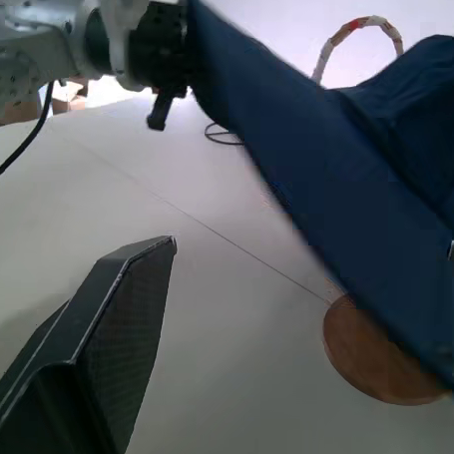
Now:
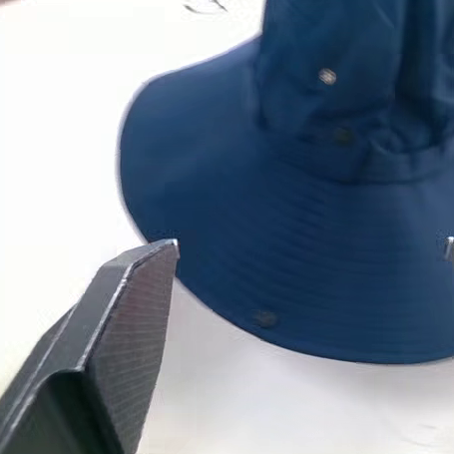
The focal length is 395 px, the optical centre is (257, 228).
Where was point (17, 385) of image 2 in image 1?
on the gripper
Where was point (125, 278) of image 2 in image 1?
on the gripper
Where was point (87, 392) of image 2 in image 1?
on the gripper
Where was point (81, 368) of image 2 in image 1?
on the gripper
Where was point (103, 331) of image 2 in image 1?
on the gripper
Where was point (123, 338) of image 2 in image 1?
on the gripper
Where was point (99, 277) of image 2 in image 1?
on the gripper
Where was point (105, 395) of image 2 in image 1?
on the gripper
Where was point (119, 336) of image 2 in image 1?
on the gripper
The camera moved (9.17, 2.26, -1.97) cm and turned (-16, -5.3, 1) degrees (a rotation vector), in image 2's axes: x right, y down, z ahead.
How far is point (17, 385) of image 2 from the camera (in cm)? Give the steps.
Match in image 1: it moves with the camera, so can't triangulate
Depth ≈ 5.5 cm
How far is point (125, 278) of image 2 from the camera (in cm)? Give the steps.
Match in image 1: it moves with the camera, so can't triangulate
Depth ≈ 7.1 cm
